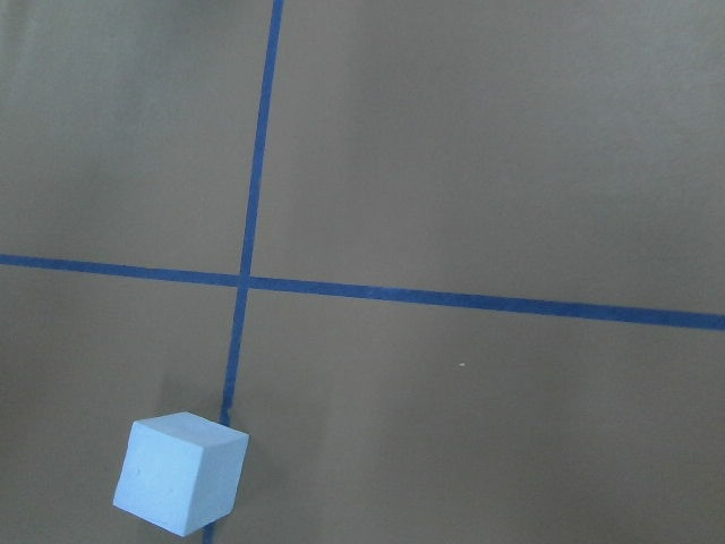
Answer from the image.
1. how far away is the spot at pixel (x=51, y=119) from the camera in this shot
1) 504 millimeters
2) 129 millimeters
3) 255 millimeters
1) 504 millimeters
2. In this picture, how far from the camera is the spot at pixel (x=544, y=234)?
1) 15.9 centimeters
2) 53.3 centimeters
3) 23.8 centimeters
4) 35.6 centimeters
4) 35.6 centimeters
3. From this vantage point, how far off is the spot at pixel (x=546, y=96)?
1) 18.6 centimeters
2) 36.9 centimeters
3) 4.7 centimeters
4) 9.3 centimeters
2) 36.9 centimeters
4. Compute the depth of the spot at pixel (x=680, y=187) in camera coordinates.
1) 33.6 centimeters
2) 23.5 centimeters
1) 33.6 centimeters
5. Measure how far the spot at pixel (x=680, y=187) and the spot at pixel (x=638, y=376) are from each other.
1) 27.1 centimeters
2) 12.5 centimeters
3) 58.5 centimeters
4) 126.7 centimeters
2) 12.5 centimeters
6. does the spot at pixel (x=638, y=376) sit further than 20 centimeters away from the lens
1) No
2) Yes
2) Yes
